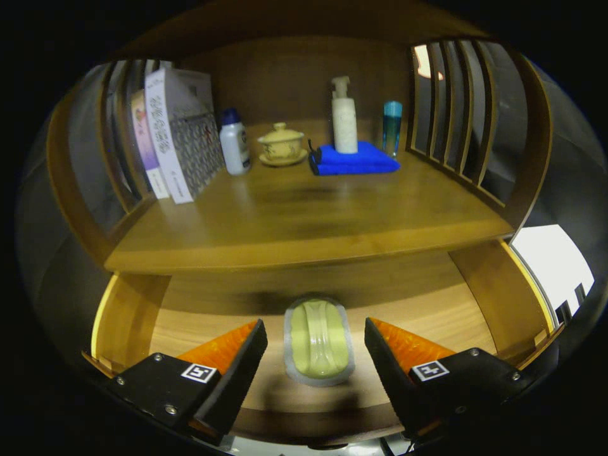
distance camera the point at <305, 133>
Round it. Don't use digits. Answer: forty centimetres
Point to the open drawer. Not visible? Then just say "N/A". Answer: <472, 298>
Give me the range from the camera to the point at <189, 127>. Round it. Don't use digits. Answer: twenty-four centimetres
